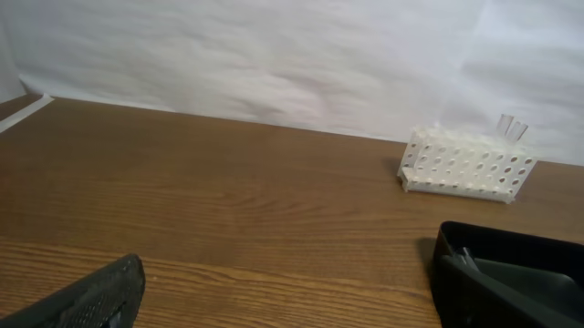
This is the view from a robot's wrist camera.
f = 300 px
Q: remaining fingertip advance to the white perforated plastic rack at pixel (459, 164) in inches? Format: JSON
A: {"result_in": 14}
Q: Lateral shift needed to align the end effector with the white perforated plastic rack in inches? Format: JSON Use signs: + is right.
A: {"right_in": 10}
